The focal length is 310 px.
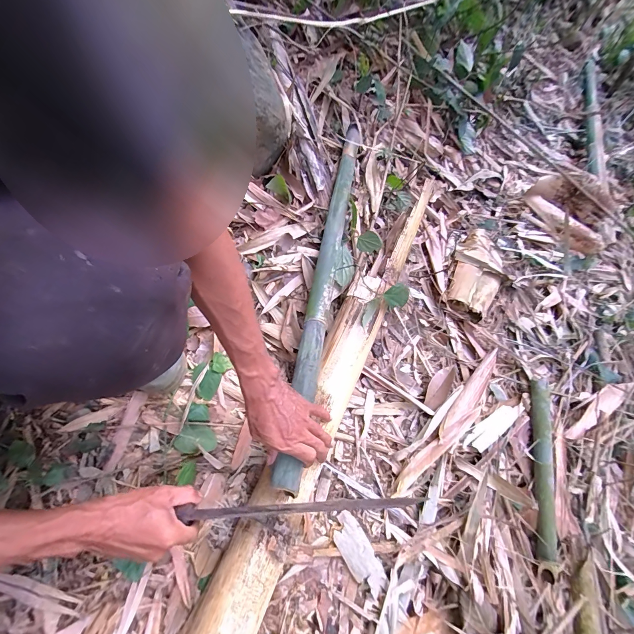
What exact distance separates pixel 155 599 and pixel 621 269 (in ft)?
4.786

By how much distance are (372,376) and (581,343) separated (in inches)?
26.26

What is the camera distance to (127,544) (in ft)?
1.110

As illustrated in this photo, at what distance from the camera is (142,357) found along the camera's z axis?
0.613ft

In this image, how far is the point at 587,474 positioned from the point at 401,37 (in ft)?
4.206

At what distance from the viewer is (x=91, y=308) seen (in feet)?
0.529

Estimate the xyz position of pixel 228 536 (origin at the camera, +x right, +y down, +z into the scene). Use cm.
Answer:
(-13.3, 32.8, 47.0)

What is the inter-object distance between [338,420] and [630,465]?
1.012m

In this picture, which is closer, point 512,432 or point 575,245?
point 512,432

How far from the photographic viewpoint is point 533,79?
1.667 m

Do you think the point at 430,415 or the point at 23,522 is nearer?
the point at 23,522

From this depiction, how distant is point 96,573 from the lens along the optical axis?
42.4 centimetres

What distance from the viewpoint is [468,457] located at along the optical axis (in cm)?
63.0

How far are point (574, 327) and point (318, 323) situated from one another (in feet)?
2.675

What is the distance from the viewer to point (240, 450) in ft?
1.692

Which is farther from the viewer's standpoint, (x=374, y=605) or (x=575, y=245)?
(x=575, y=245)

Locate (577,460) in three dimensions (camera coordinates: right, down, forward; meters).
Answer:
(0.573, 0.315, 0.690)

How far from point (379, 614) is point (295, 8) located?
1291mm

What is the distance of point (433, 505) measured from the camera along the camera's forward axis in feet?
1.855

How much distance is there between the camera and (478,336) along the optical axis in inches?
30.79

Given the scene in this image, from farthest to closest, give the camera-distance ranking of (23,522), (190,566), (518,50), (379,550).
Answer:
(518,50) → (379,550) → (190,566) → (23,522)

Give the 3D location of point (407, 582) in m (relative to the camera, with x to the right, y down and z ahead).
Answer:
(0.145, 0.424, 0.502)

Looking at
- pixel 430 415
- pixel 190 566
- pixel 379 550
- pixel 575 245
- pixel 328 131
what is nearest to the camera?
pixel 190 566
